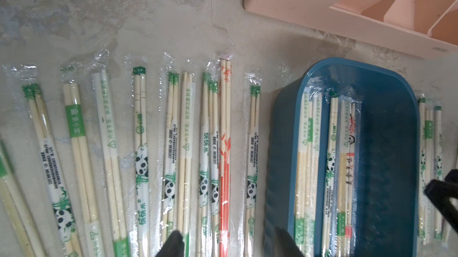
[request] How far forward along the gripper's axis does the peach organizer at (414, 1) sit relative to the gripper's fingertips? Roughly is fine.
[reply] The along-axis distance from the fingertips to the peach organizer at (414, 1) works out to 25 centimeters.
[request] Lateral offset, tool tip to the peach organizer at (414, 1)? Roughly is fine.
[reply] In the left-right direction, the peach organizer at (414, 1) is displaced from the claw by 24 centimeters to the right.
